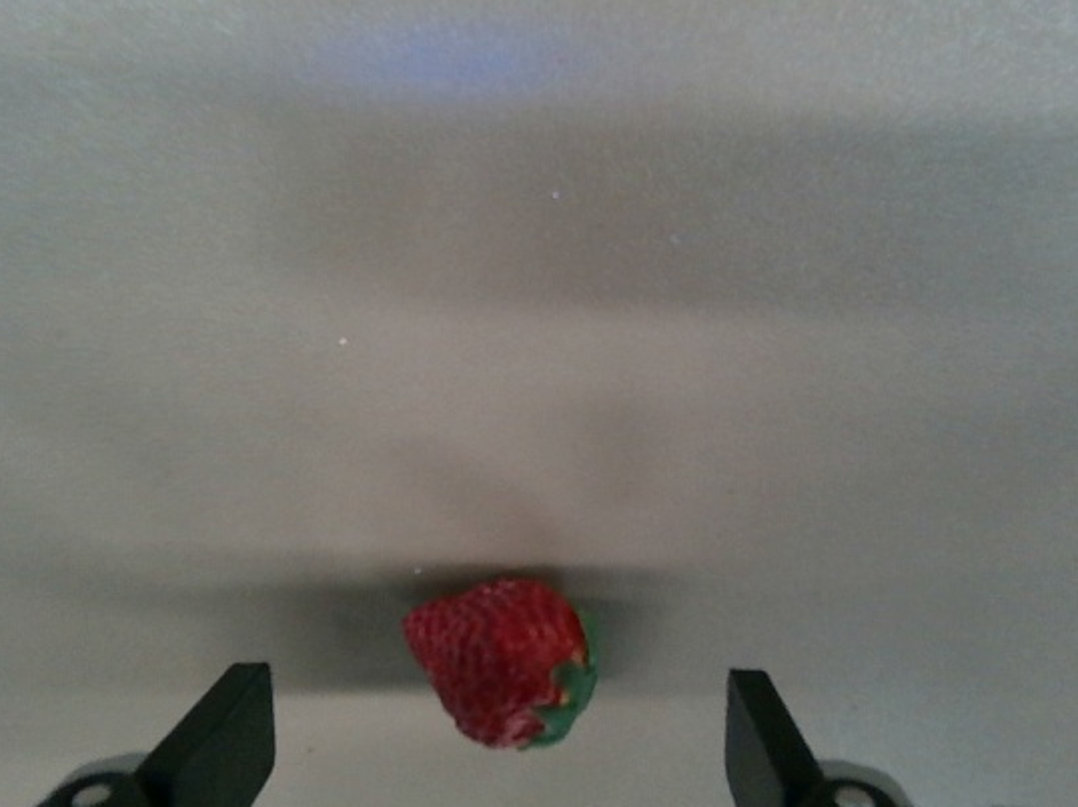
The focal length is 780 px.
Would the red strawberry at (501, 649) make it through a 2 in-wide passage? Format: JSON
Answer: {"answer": true}
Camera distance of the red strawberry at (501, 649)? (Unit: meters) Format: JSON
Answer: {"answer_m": 0.145}
